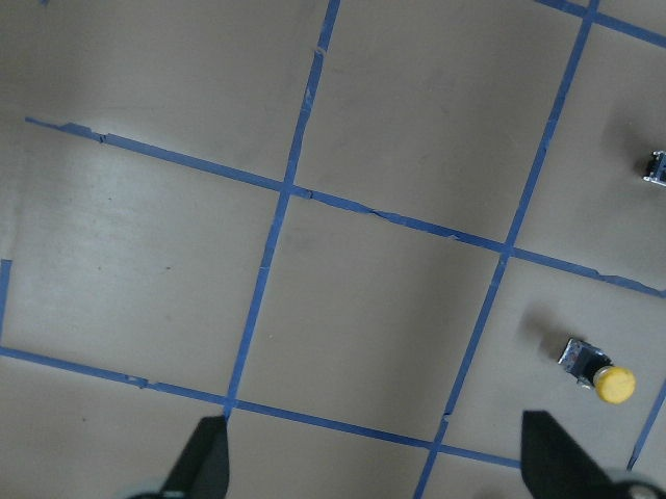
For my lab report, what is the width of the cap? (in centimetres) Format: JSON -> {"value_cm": 4}
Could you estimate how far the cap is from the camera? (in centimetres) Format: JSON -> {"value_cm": 46}
